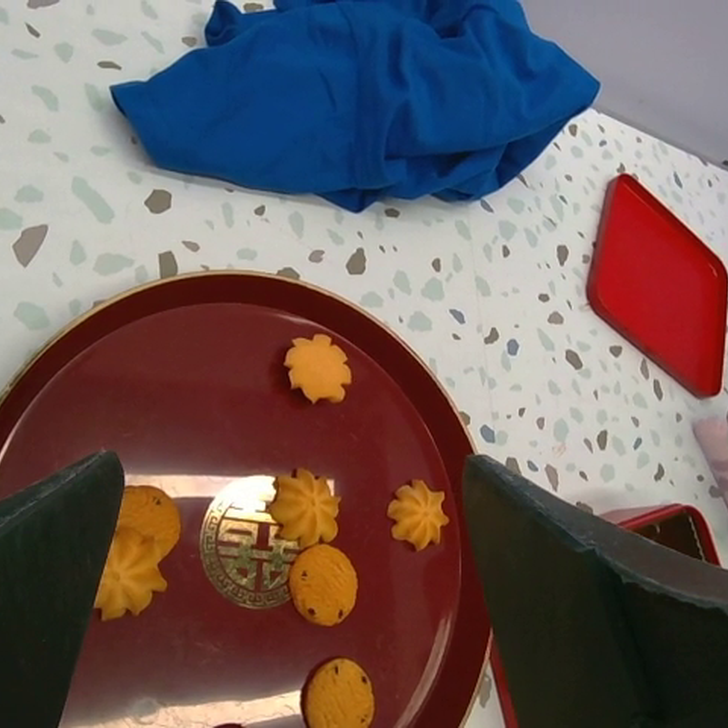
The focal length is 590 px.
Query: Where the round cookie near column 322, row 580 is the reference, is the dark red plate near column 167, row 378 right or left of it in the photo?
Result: left
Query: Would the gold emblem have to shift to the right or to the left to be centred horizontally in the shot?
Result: right
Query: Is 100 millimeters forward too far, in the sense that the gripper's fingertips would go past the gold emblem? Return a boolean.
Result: true
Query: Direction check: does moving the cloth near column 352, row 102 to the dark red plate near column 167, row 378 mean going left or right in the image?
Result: left
